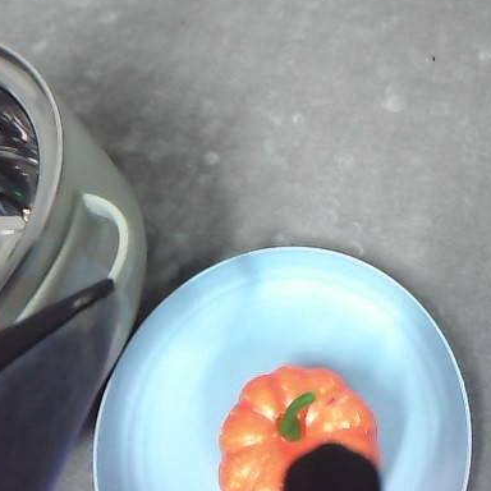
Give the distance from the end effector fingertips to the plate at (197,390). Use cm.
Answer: Roughly 24.2 centimeters.
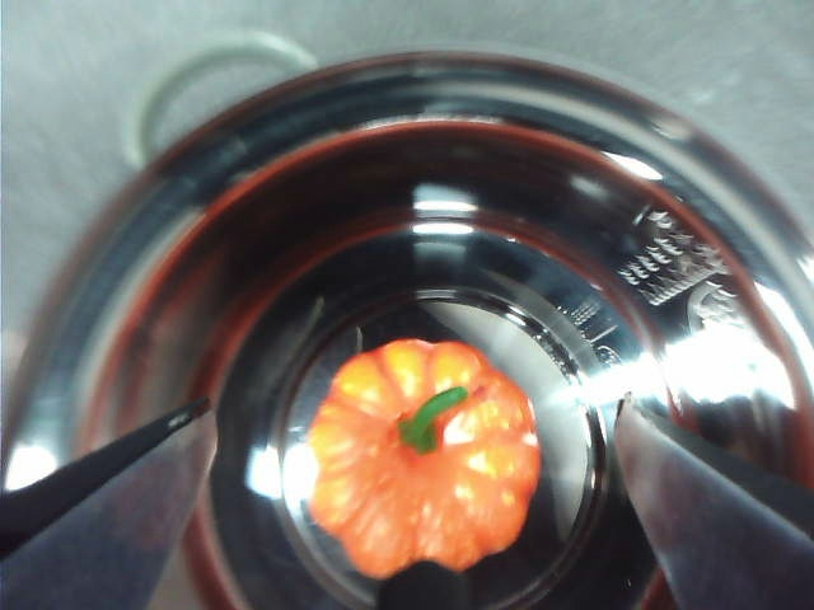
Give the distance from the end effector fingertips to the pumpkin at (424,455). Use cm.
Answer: Roughly 3.8 centimeters.
